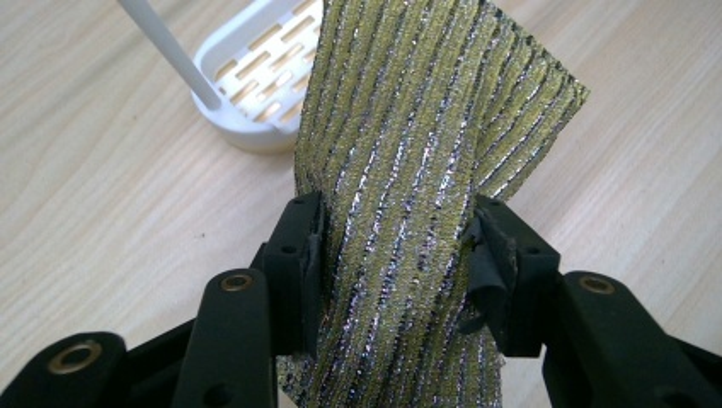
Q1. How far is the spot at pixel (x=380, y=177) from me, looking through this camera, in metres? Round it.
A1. 0.09 metres

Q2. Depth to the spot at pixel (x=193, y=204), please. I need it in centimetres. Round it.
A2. 19 centimetres

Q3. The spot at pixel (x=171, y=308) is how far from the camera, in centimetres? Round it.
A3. 18 centimetres

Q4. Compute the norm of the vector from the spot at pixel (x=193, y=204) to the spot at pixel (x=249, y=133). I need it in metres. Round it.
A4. 0.05 metres

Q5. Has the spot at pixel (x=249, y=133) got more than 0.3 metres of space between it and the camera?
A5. Nope

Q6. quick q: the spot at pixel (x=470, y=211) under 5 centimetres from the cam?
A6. Nope

